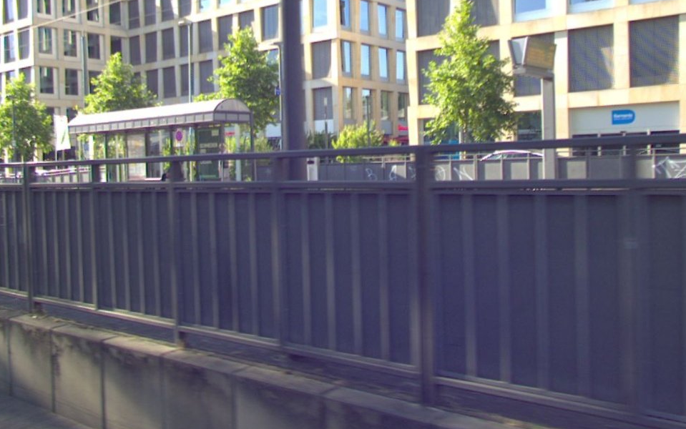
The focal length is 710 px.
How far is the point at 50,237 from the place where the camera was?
416 centimetres

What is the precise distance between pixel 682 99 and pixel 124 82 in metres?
32.2

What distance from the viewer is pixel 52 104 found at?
65863 millimetres

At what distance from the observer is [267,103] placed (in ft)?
127

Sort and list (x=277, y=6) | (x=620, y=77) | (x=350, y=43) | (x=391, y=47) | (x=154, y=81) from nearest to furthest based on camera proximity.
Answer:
(x=277, y=6)
(x=620, y=77)
(x=350, y=43)
(x=391, y=47)
(x=154, y=81)

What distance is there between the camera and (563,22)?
35.2m

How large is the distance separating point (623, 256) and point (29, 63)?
70.3 meters

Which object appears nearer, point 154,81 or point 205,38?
point 205,38

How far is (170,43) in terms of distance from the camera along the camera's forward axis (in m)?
68.7

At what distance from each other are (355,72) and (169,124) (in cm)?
3726

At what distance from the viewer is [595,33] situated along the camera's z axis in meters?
34.7

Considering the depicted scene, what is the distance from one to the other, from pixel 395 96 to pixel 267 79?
26917 mm

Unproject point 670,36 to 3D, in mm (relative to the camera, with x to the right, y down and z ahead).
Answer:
(14509, -7741, 32845)

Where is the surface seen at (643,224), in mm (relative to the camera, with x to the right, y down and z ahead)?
(876, 26, 2188)

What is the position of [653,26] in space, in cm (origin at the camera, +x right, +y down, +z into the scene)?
(1395, -833, 3322)

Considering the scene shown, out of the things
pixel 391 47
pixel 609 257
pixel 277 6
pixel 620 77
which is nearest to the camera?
pixel 609 257

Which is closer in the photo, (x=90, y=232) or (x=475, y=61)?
(x=90, y=232)

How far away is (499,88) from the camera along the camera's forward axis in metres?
30.4

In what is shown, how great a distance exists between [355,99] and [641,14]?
28.9 m

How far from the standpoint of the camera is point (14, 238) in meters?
4.38

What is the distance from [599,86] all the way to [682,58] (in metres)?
3.65

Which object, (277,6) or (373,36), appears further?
(373,36)

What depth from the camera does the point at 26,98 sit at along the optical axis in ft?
177
